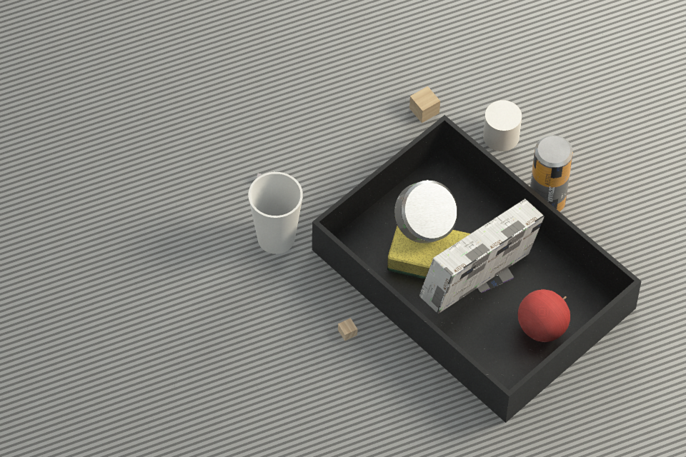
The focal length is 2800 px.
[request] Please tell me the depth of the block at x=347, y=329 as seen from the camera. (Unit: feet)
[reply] Somewhere near 12.6 ft.
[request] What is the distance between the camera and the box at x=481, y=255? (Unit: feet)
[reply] It's roughly 12.4 ft from the lens.
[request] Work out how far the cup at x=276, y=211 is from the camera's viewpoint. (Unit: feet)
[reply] I'd say 12.9 ft.
